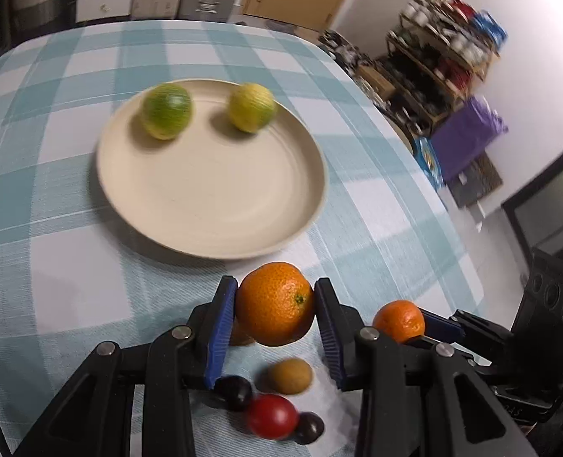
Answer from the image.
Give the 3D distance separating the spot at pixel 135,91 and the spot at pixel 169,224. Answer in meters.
~0.193 m
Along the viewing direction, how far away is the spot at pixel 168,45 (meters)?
~0.314 m
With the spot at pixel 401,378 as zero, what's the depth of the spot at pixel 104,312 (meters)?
~0.088 m
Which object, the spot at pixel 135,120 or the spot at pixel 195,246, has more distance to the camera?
the spot at pixel 135,120
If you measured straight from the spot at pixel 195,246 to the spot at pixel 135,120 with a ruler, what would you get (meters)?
~0.148 m
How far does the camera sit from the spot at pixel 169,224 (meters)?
~0.189 m
